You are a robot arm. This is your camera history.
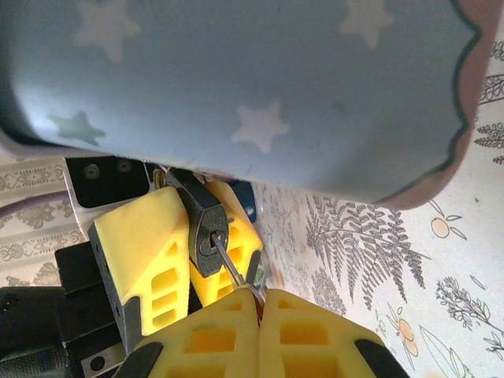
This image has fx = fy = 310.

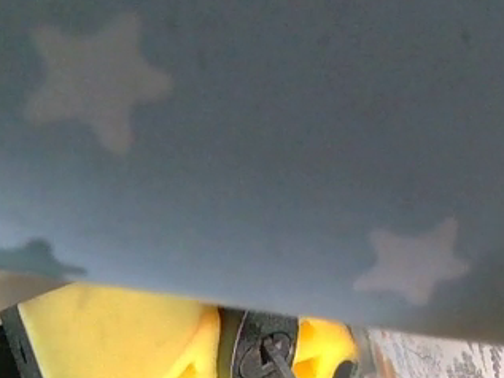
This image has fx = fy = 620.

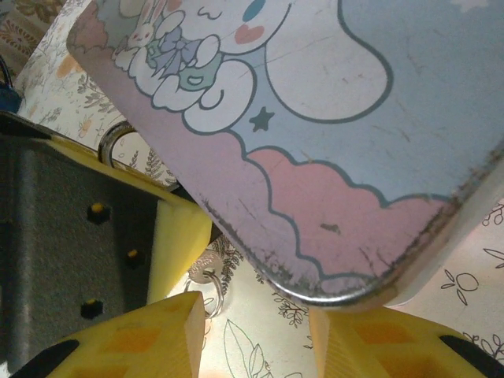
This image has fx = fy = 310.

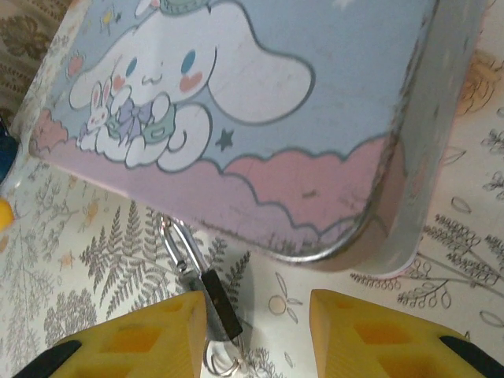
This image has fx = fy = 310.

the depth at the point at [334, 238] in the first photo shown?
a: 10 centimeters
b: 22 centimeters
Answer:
b
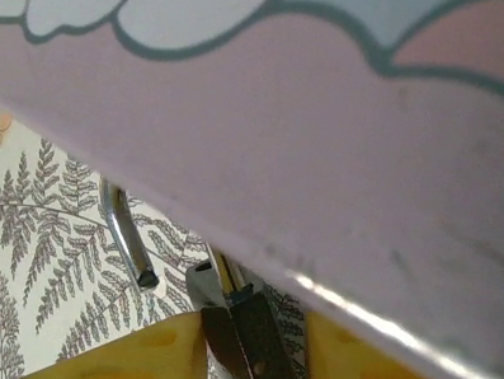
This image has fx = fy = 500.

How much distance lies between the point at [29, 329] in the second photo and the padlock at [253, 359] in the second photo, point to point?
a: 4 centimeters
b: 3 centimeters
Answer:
a
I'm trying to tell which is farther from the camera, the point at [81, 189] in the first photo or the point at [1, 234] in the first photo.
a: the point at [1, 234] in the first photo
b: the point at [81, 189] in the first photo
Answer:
a
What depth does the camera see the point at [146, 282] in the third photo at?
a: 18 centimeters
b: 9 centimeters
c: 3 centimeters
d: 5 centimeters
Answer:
b
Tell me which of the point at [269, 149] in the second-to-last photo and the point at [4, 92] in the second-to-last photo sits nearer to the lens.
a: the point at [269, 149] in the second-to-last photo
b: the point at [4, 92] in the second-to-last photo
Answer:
a
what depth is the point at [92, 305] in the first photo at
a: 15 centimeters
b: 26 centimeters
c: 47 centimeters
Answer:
a
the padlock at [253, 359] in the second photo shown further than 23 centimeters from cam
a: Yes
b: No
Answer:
b
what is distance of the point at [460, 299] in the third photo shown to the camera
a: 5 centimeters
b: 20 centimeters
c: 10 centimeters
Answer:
c
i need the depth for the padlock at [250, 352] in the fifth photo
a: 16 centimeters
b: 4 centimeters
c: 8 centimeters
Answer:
c
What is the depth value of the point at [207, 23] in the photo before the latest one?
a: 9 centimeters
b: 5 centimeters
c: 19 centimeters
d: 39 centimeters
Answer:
a
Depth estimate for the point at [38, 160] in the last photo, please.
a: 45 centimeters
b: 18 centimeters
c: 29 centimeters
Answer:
b
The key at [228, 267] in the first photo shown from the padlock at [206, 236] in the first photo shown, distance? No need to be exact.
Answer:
2 centimeters
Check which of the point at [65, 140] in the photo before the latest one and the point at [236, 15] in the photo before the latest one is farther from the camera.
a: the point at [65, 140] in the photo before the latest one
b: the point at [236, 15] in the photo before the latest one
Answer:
a
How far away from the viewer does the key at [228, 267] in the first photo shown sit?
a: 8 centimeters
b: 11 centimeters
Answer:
b
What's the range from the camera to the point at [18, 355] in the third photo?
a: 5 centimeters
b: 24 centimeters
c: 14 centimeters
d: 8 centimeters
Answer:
d
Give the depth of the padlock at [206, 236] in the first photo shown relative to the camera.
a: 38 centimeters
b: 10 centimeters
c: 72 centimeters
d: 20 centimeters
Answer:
b
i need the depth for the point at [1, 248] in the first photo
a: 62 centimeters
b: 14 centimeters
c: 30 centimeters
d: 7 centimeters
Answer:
a
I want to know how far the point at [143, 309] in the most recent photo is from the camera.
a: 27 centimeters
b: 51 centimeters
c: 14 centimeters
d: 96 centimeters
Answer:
c
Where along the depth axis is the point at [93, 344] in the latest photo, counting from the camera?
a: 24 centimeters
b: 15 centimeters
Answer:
b
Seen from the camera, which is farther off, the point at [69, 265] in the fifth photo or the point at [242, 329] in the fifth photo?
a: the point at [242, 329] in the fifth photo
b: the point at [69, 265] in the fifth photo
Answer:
b
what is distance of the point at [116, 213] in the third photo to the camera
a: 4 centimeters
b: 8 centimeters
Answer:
b
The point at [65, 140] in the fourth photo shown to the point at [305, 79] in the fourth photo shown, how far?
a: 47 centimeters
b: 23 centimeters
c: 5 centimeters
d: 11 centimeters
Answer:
d
